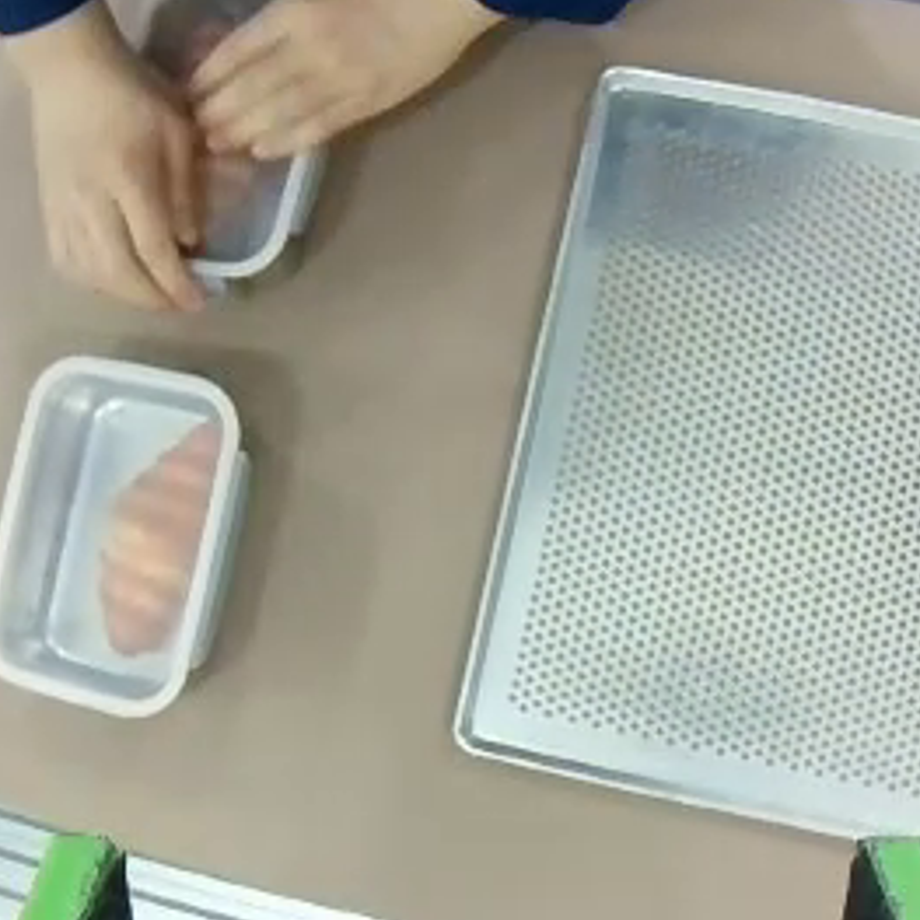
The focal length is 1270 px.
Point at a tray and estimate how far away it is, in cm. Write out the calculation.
Position in the image: (781, 449)
Endpoints: (721, 808), (870, 110)
Span in pixels = sqrt((870 - 721)**2 + (808 - 110)**2) = 714 px
Physical span ~ 40.9 cm
Depth = focal length * physical span / span in pixels = 1270 * 40.9 / 714 = 72.7 cm
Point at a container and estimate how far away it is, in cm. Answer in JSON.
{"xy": [117, 529], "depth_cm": 69.7}
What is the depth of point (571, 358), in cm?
71.4
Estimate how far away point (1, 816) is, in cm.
89.1
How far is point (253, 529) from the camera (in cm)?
73.4
